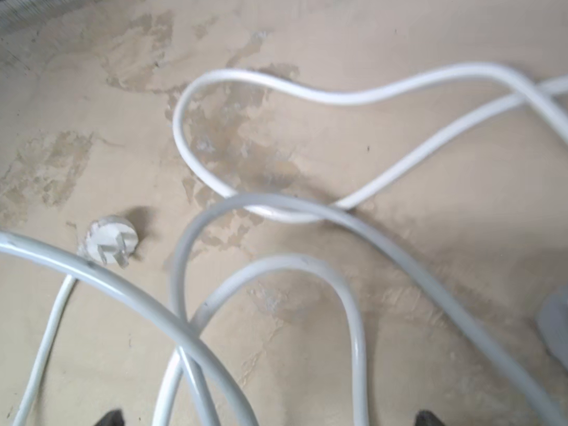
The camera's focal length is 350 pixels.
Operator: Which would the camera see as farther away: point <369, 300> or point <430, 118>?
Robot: point <430, 118>
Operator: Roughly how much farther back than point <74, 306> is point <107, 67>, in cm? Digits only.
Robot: 12.7
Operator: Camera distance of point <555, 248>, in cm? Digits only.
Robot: 16.5
